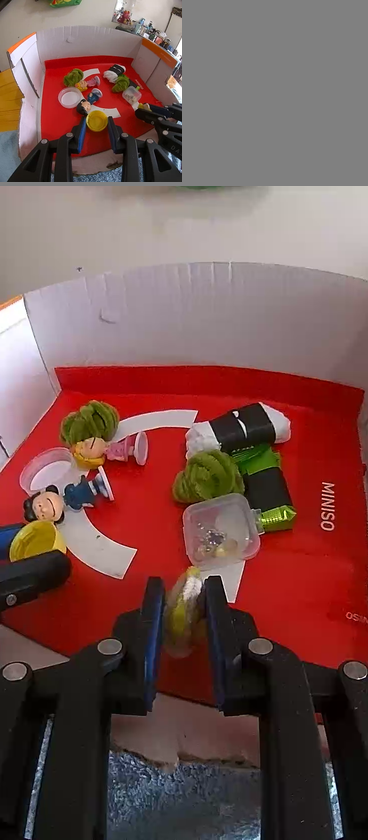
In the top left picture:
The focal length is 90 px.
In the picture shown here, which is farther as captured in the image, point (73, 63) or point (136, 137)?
point (73, 63)

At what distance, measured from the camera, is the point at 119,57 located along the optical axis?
22.5 centimetres

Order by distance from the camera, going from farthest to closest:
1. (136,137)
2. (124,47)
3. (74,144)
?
(124,47)
(136,137)
(74,144)

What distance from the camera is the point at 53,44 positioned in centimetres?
15.8

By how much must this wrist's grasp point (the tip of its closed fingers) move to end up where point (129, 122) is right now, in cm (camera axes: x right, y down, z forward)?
(5.7, 0.9, 0.2)

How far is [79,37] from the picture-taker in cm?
16.5

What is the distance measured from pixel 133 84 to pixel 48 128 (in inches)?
7.41

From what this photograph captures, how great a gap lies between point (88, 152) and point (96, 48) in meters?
0.214

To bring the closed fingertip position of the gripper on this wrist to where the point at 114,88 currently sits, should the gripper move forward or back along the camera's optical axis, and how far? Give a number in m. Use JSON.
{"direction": "forward", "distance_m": 0.038}

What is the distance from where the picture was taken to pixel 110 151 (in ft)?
0.306

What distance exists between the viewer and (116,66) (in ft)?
0.668

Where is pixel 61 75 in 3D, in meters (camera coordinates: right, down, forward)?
(-0.069, -0.036, 0.189)

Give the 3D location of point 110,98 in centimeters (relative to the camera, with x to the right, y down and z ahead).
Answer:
(3.8, 1.5, 16.1)

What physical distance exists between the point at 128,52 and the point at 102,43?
0.278 feet

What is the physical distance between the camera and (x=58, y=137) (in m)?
0.106

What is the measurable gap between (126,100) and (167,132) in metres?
0.104

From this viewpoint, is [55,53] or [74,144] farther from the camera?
[55,53]

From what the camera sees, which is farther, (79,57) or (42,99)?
(79,57)

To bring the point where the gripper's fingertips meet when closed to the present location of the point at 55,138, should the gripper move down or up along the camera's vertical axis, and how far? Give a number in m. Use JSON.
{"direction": "down", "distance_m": 0.023}

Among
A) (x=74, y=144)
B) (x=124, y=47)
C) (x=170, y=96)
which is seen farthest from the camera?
(x=124, y=47)

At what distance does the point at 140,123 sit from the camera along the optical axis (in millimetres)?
126

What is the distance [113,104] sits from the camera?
15.3cm

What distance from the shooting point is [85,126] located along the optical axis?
4.04 inches

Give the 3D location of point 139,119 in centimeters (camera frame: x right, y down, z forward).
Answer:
(8.8, 5.2, 13.2)

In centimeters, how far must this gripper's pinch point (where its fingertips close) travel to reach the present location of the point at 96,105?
2.8

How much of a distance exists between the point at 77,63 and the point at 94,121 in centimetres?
15.3

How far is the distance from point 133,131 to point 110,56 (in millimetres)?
192
